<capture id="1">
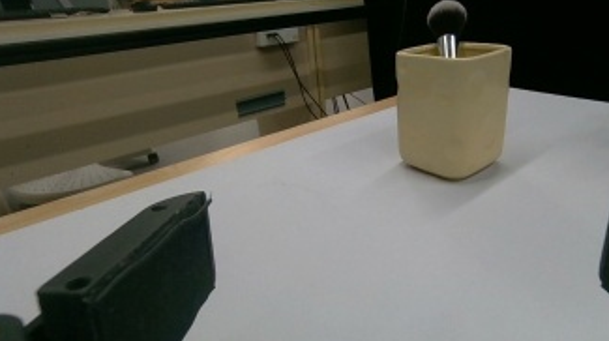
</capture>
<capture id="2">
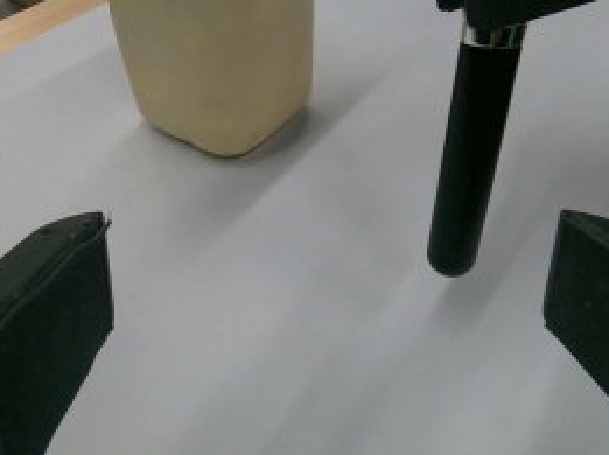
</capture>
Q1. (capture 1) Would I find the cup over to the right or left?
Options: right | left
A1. right

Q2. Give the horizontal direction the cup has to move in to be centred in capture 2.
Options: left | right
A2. right

